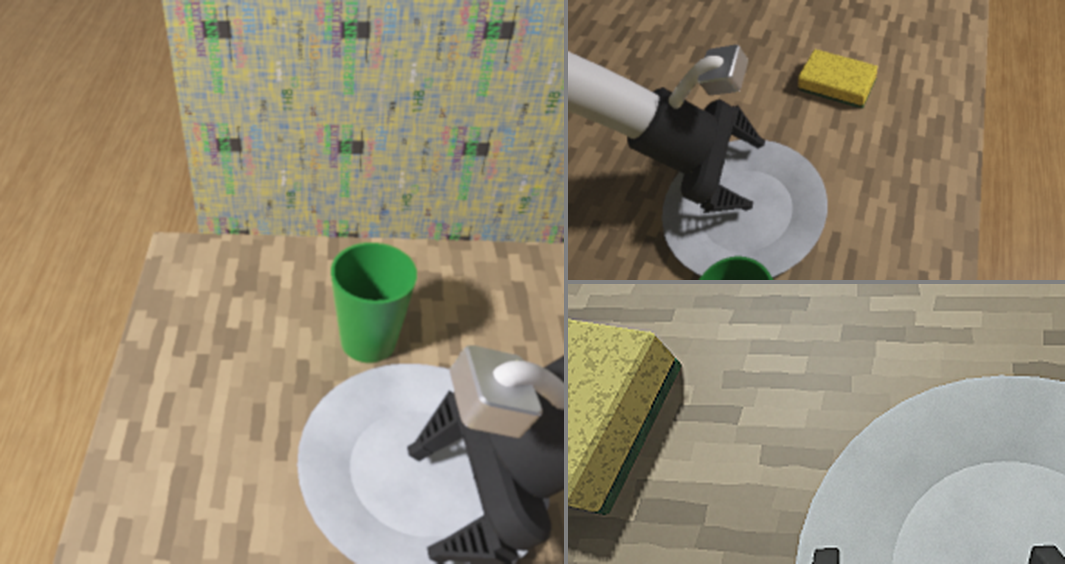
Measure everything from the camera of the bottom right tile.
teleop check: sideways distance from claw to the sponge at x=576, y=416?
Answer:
Roughly 17.1 cm to the left for the sponge at x=576, y=416.
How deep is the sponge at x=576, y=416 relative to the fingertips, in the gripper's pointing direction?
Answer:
The sponge at x=576, y=416 is 6.1 cm ahead.
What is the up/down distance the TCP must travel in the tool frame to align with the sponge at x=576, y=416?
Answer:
Around 4.3 cm up, I think.
